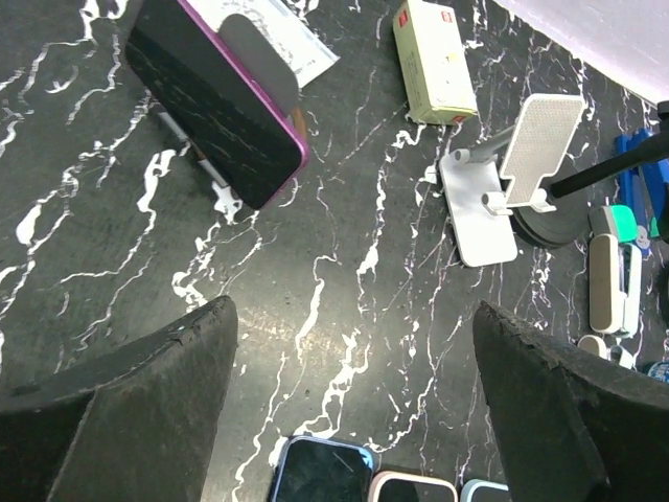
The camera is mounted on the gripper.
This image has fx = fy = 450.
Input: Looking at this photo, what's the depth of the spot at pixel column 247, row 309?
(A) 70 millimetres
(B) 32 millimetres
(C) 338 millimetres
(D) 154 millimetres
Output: (C)
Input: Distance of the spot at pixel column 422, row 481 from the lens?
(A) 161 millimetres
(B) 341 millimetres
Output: (B)
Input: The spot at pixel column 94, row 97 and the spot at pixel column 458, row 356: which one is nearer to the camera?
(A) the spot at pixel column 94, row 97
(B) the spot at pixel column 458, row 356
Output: (A)
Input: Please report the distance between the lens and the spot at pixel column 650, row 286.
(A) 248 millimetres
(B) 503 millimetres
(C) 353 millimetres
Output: (B)
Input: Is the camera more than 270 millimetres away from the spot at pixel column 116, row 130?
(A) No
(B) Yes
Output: (B)
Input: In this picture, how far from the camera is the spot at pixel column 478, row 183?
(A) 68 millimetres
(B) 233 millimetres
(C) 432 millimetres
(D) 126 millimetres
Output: (C)
